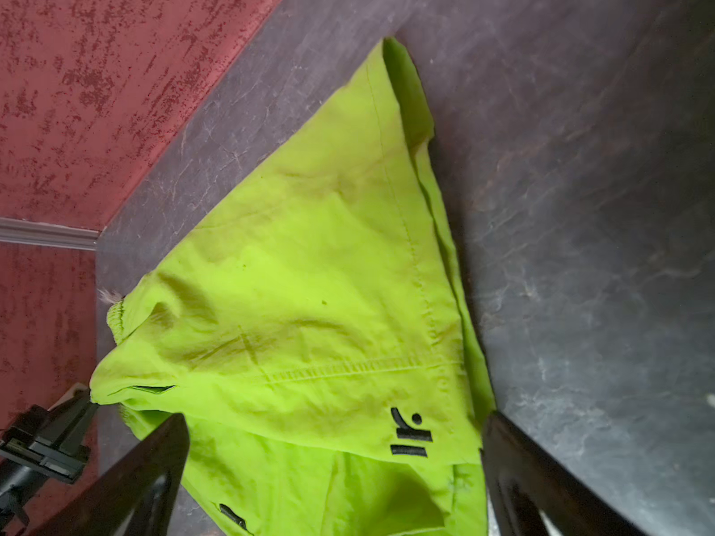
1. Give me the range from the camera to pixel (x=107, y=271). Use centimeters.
60.4 centimeters.
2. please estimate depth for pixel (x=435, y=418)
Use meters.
0.197 meters.
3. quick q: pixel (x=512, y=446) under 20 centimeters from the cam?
Yes.
